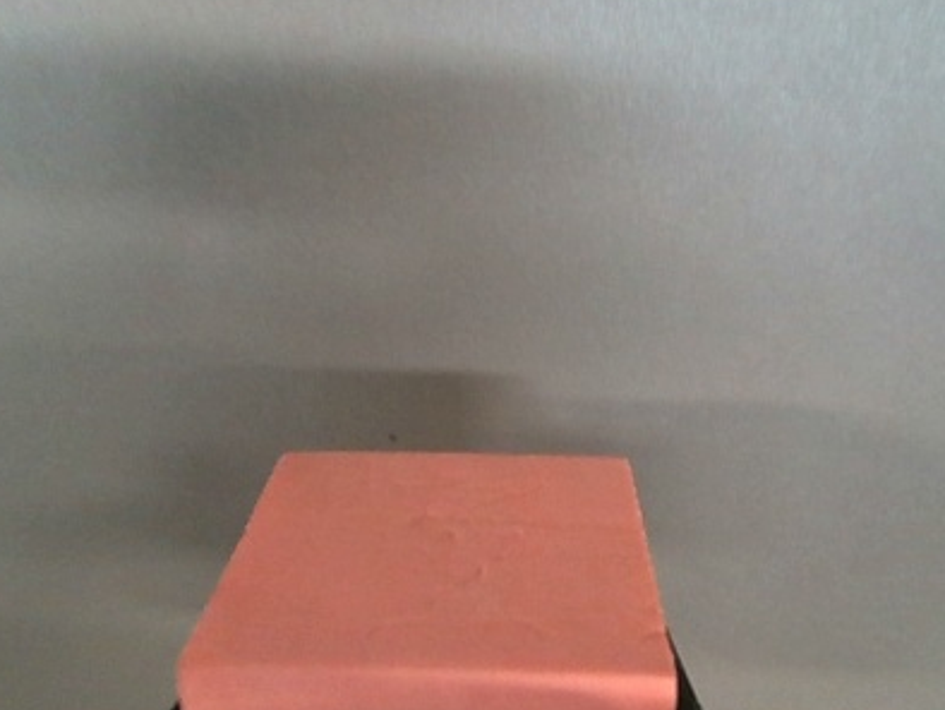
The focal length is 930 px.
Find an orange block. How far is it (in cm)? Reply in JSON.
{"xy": [425, 672], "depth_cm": 11.3}
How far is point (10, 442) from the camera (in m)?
0.238
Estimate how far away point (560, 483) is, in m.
0.157
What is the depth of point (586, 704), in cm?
11.3
